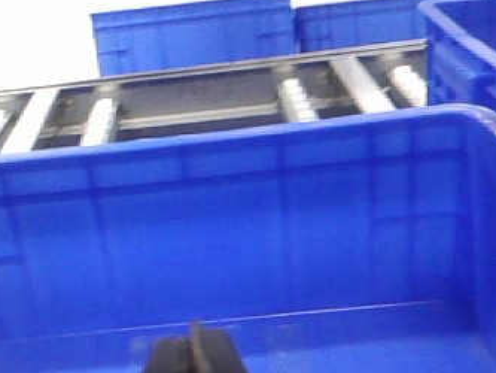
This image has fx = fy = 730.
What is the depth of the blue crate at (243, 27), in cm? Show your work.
True span ~ 41.5 cm
Edge pixels: (96, 45), (292, 22)
Apparent span = sqrt((292 - 96)**2 + (45 - 22)**2) = 197 px
Distance from the camera = focal length * true span / apparent span = 730 * 41.5 / 197 = 153.8 cm
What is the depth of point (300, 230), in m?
0.553
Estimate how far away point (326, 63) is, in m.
1.189
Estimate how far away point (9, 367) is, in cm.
57.0
